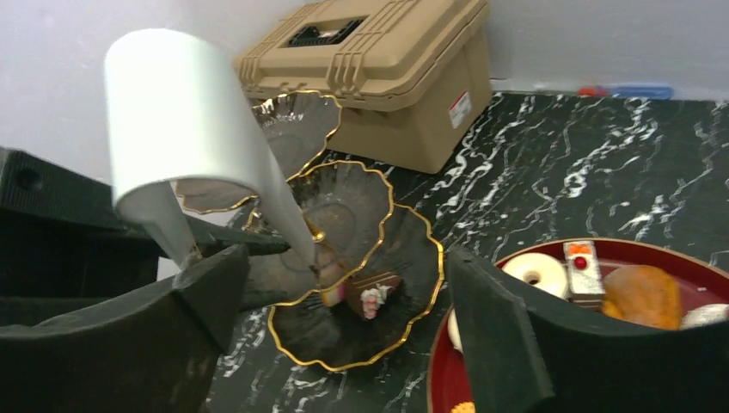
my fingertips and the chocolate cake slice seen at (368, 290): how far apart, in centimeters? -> 32.0
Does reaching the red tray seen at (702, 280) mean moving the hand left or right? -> right
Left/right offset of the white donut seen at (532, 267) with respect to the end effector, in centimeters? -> right: 18.9
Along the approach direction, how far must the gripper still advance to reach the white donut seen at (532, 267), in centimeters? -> 12.5
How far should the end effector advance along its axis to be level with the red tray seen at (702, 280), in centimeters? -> 8.3
